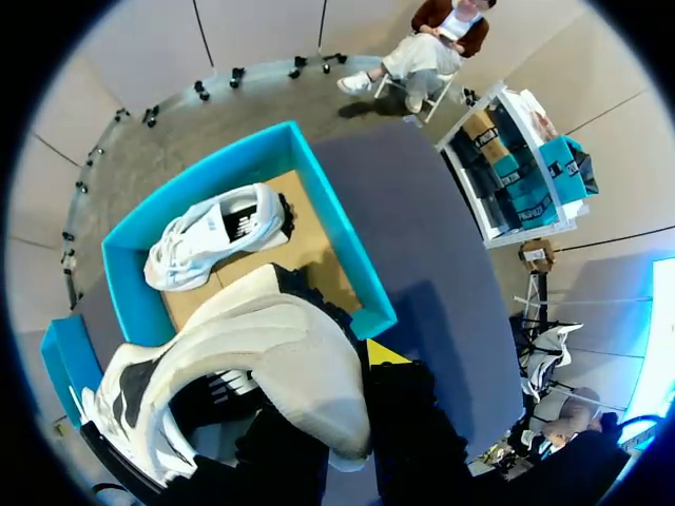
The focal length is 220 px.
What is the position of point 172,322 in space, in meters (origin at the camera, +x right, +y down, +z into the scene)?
(-0.346, 0.120, 0.311)

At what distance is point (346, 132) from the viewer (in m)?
1.273

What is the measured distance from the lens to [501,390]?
43.7 centimetres

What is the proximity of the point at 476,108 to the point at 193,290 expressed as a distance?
1437mm

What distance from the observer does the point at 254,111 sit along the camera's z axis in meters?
1.173

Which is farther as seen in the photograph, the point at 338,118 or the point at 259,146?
the point at 338,118

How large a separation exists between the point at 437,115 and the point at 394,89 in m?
0.409

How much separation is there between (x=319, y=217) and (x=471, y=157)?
1.193 metres

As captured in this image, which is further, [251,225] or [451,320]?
[451,320]

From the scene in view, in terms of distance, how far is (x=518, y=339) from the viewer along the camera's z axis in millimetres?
1378

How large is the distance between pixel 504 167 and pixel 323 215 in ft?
3.718

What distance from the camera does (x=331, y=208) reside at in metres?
0.269

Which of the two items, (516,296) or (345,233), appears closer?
(345,233)

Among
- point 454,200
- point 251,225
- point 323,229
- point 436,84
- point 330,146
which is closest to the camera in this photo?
point 251,225

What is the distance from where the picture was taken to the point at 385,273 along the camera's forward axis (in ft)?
1.327

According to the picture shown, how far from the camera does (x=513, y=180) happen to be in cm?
92.0

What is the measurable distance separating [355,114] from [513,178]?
1.088 meters

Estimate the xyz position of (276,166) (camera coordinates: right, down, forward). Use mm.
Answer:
(-128, -159, 339)

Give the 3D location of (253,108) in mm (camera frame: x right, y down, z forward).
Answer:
(-687, -1059, 1173)

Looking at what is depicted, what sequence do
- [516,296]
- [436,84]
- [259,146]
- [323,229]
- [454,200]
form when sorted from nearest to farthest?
[259,146] → [323,229] → [454,200] → [436,84] → [516,296]

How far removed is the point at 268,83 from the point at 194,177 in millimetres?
1618

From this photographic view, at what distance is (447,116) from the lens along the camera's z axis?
1.480m

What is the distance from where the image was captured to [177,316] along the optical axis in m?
0.315
